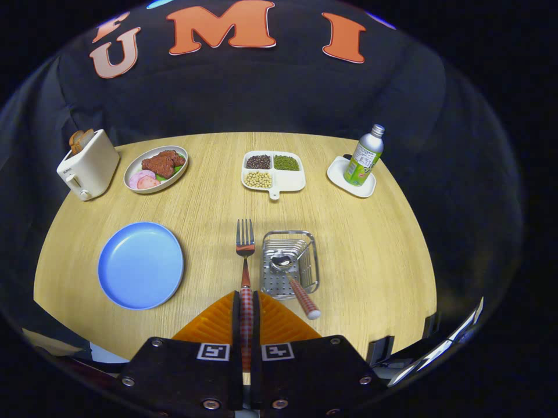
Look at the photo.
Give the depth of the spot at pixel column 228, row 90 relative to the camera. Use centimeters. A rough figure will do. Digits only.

52

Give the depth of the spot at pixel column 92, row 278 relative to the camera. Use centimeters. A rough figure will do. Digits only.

24

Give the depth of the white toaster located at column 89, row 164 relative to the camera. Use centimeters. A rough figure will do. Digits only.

30

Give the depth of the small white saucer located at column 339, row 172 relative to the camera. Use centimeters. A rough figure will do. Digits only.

49

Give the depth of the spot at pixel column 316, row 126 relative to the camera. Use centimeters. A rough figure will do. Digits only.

68

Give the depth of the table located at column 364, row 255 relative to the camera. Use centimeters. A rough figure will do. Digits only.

36

